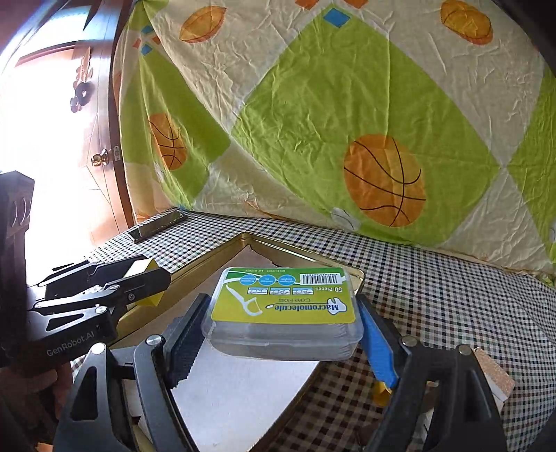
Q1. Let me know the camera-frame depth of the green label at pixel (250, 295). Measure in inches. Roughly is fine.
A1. It's about 4 in away.

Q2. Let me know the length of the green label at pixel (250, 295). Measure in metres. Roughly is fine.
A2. Probably 0.07 m.

